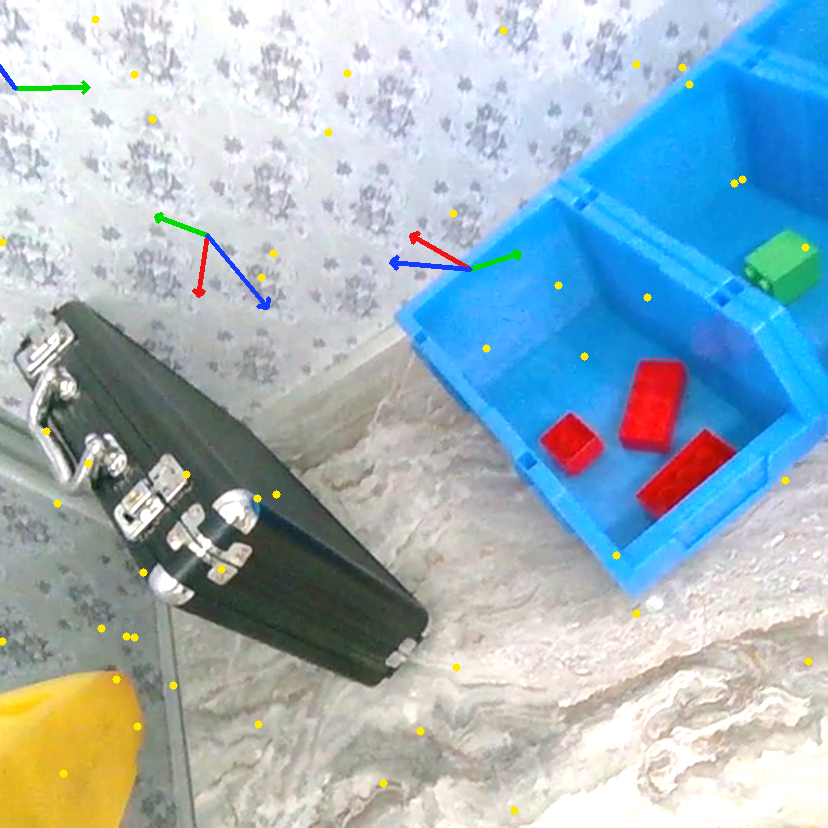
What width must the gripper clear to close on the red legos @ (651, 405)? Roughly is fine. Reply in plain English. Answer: Just about 36 mm.
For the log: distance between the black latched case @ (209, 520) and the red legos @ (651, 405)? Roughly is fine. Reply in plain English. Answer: roughly 298 mm
